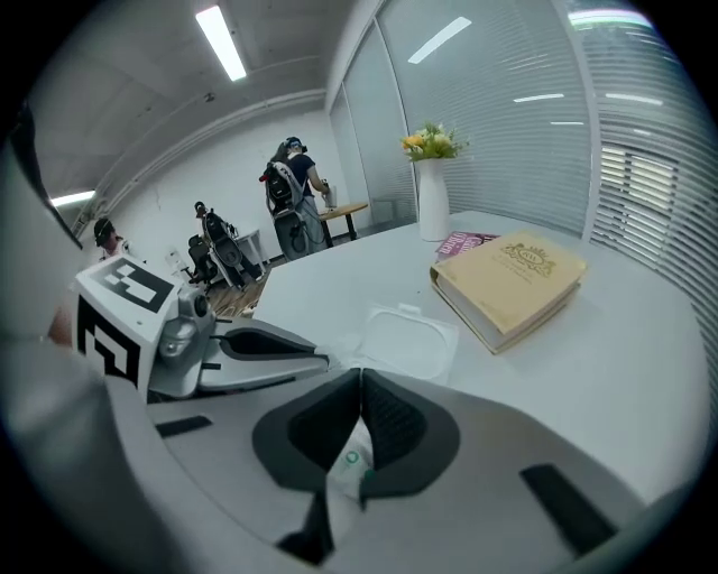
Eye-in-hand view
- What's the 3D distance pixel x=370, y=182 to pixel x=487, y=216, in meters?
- 1.7 m.
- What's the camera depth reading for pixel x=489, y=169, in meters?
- 0.6 m.
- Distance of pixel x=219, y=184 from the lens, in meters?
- 2.5 m.
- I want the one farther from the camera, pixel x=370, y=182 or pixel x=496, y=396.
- Pixel x=370, y=182.
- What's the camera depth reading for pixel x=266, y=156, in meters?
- 2.5 m.
